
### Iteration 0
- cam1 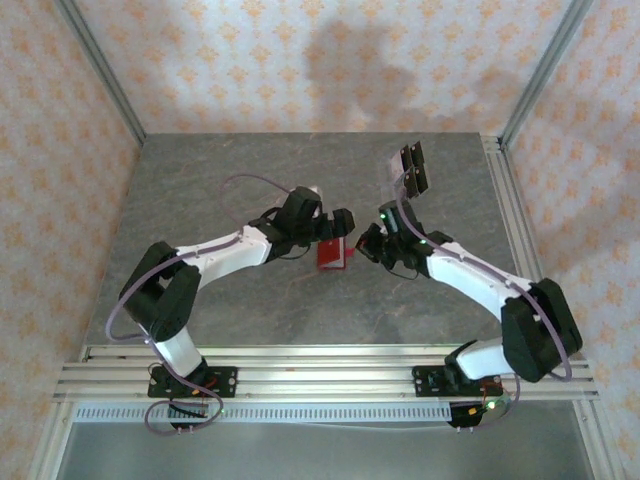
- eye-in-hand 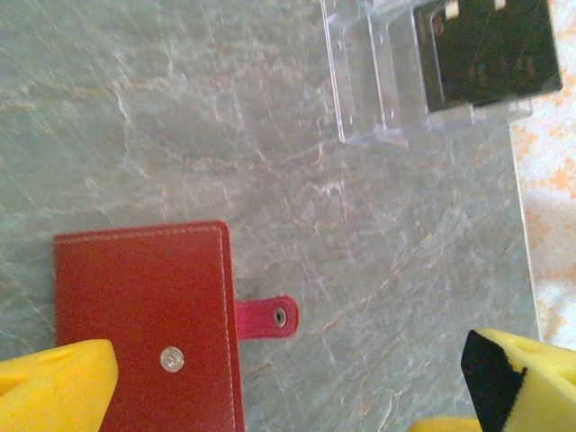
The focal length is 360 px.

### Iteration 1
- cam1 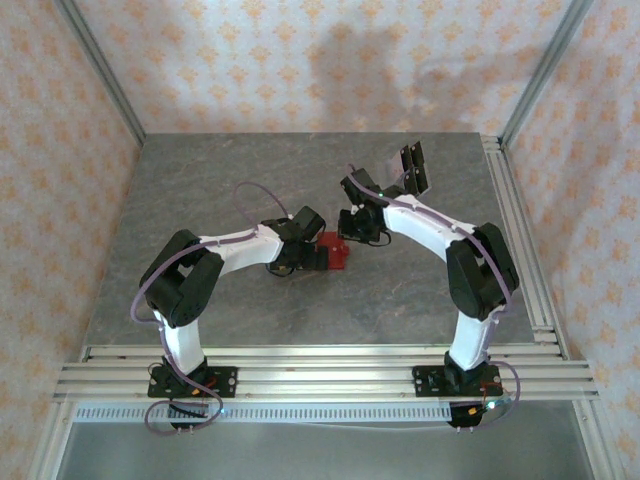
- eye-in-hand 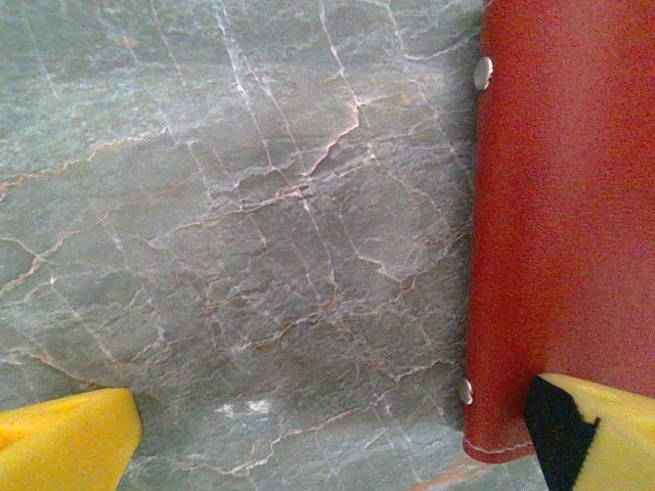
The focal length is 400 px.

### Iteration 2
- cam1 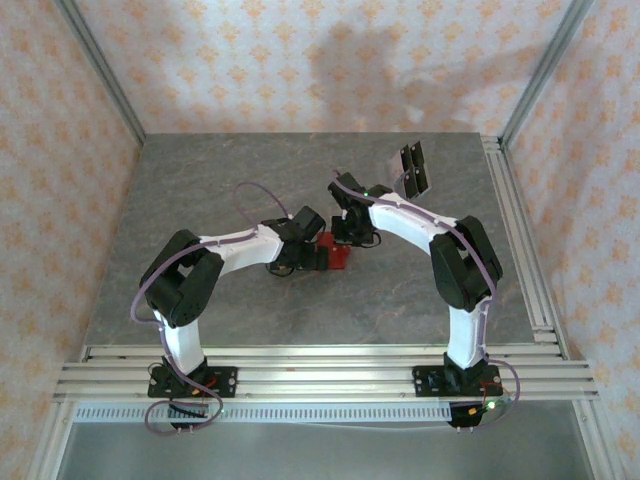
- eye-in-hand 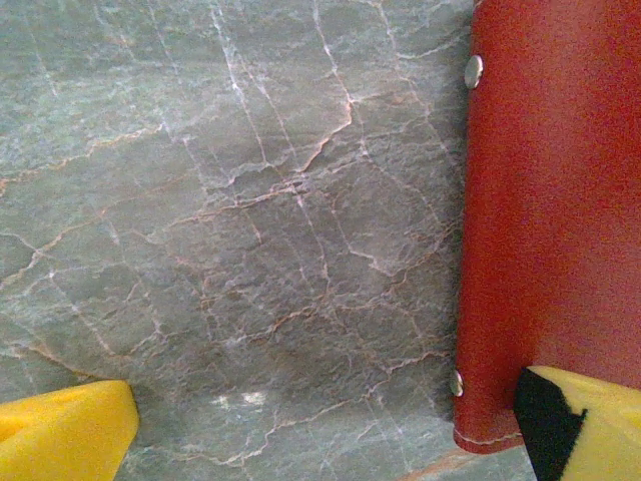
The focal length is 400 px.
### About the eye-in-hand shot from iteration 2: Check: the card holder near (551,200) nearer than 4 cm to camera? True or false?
False

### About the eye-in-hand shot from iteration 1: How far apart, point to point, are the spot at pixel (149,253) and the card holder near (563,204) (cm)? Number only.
9.0

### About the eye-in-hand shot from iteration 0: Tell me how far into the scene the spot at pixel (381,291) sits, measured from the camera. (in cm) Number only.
28.4

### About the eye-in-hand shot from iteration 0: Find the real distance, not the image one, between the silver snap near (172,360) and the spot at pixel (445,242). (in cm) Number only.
29.7

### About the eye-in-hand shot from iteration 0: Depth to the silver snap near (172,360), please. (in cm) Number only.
13.4

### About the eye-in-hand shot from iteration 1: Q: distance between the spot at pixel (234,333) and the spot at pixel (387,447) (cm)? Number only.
4.9

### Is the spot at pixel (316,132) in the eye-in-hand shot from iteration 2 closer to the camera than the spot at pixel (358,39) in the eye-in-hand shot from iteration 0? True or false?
True

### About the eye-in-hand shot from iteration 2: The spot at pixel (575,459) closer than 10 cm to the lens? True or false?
True

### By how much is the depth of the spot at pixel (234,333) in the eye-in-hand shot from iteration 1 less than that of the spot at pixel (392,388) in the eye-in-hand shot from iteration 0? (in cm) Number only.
18.6

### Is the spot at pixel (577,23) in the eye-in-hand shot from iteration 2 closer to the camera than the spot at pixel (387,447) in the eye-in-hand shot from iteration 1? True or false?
True

